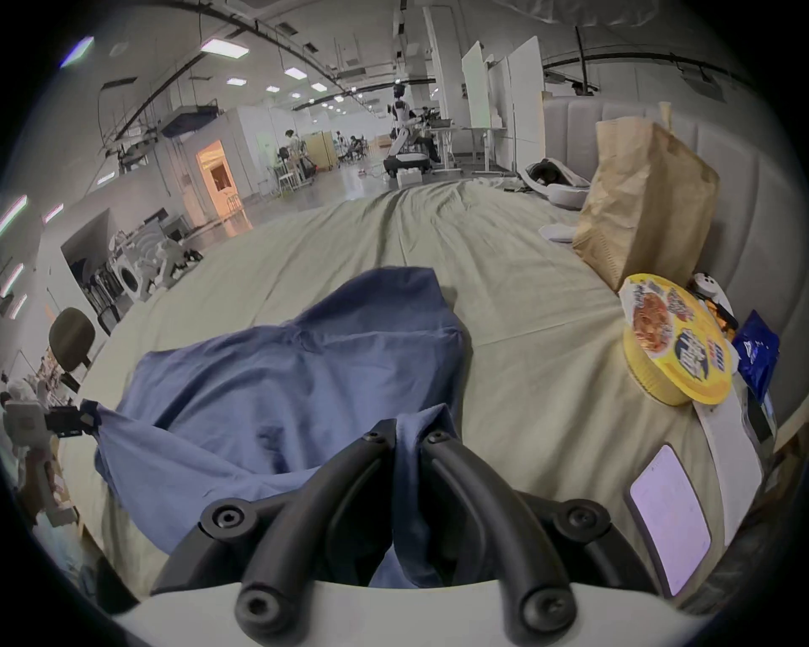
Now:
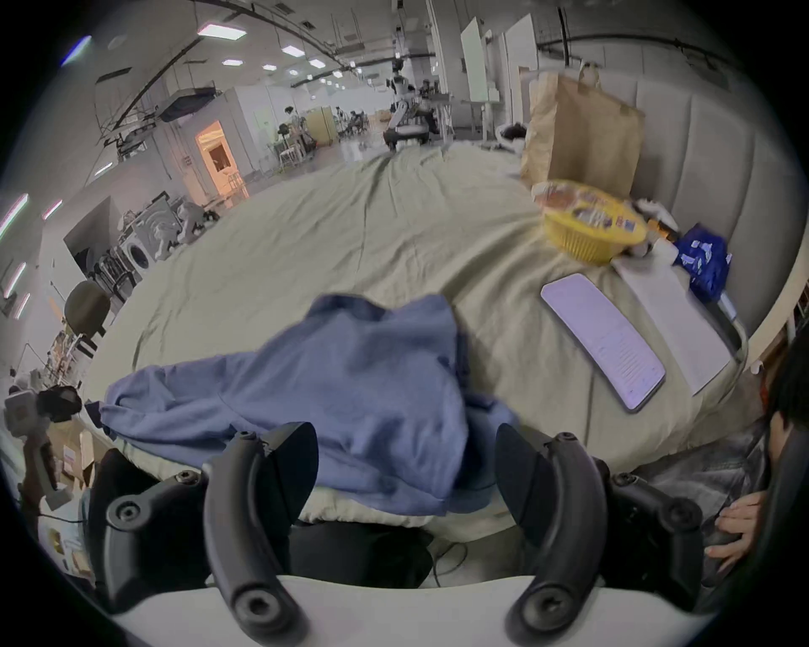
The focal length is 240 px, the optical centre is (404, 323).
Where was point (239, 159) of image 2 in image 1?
[239, 180]
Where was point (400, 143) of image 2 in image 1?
[401, 171]
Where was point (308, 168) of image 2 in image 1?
[307, 194]
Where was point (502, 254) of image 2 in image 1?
[586, 422]
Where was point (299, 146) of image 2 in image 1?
[298, 171]
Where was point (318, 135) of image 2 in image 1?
[318, 160]
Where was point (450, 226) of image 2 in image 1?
[508, 356]
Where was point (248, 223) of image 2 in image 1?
[223, 283]
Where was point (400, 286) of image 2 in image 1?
hidden
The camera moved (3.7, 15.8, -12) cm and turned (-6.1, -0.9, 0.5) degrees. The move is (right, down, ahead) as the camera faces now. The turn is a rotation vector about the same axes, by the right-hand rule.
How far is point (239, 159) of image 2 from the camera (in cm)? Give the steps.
Match in image 1: (239, 180)
Lens distortion: too large to triangulate
Depth by eye ≈ 460.0 cm
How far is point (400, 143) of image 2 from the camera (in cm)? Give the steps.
Match in image 1: (401, 171)
Lens distortion: too large to triangulate
Depth by eye ≈ 289.1 cm
